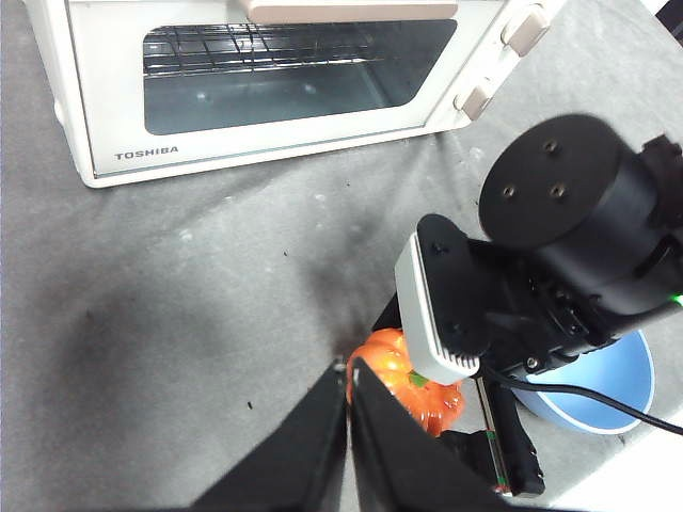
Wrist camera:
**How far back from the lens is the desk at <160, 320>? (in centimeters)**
Roughly 34.0 centimeters from the viewpoint.

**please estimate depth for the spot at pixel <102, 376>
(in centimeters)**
Approximately 31.2 centimeters.

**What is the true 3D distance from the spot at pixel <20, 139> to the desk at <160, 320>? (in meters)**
Around 0.180 meters, point to point.

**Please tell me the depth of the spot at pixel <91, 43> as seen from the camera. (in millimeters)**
Maybe 244 millimeters.

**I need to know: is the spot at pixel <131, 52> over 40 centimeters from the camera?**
no

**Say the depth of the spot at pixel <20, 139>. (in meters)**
That's 0.369 meters.

